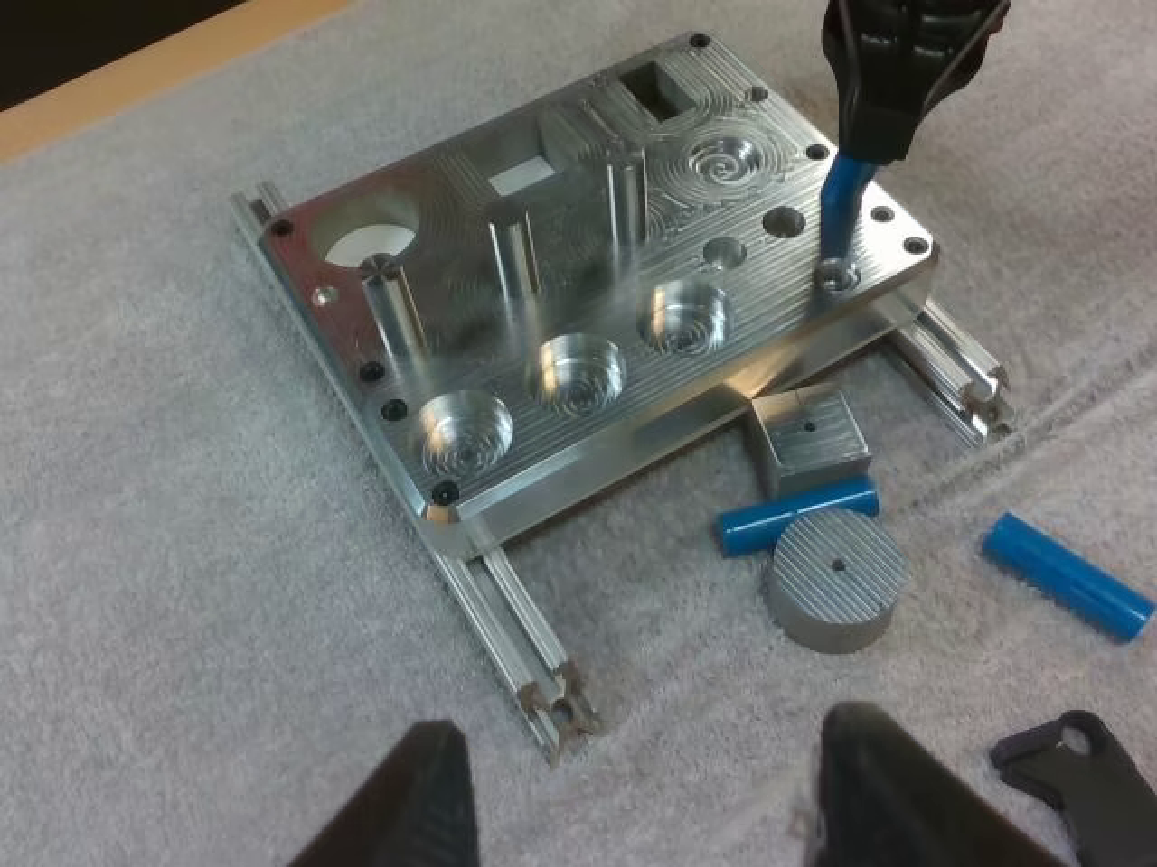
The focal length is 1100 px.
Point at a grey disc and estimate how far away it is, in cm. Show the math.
Pixel: (837, 568)
Edge pixels: (808, 647), (860, 514)
Apparent span = √((860 - 808)² + (647 - 514)²) = 143 px
Real span ≈ 5.5 cm
Depth = focal length × real span / apparent span = 1100 × 5.5 / 143 = 42.3 cm
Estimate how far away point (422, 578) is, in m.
0.460
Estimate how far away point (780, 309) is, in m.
0.452
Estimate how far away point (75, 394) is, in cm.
52.3
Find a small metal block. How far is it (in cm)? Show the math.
Pixel: (808, 443)
Edge pixels: (755, 451), (857, 425)
Apparent span = √((857 - 755)² + (451 - 425)²) = 105 px
Real span ≈ 4.3 cm
Depth = focal length × real span / apparent span = 1100 × 4.3 / 105 = 45.0 cm
